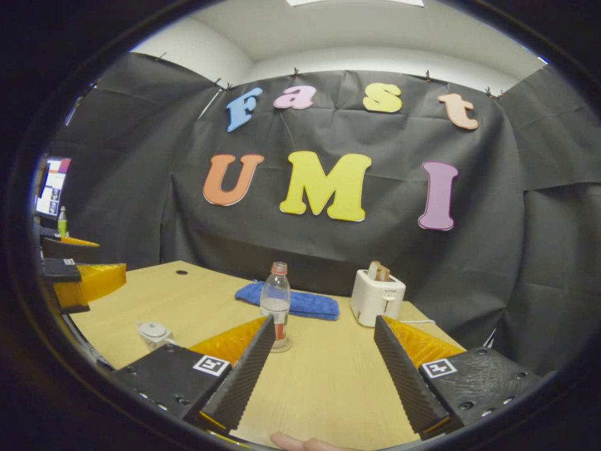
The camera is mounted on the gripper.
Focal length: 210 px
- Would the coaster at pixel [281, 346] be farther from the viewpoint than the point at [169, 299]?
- Nope
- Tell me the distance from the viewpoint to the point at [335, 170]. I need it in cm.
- The camera is 79.4 centimetres from the point at [335, 170].
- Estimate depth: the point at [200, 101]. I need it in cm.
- Depth: 103.7 centimetres.
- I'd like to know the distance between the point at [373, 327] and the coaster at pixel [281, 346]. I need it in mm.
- I get 302 millimetres.
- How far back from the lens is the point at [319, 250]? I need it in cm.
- 78.4 centimetres, roughly.
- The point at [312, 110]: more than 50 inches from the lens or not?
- Nope
